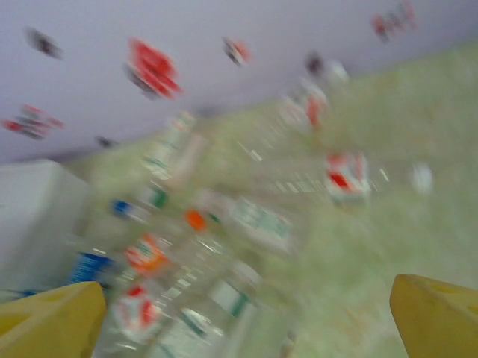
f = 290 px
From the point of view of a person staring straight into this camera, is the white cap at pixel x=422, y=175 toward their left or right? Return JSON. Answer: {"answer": "left"}
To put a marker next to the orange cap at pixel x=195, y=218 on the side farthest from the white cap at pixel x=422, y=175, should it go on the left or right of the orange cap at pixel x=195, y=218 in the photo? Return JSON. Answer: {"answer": "left"}
